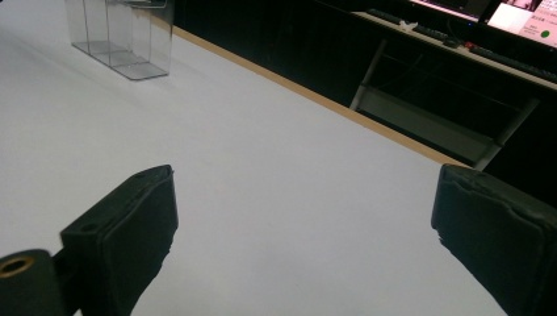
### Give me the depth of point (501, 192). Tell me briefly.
6.9 centimetres, roughly.

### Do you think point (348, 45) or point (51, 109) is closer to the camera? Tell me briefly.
Point (51, 109), it seems.

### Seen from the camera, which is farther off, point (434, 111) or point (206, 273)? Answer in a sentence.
It would be point (434, 111).

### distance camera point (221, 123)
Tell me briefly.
32.7 centimetres.

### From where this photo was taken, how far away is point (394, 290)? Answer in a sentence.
Point (394, 290) sits about 20.6 centimetres away.

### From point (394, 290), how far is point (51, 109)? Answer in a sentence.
The distance is about 32.9 centimetres.

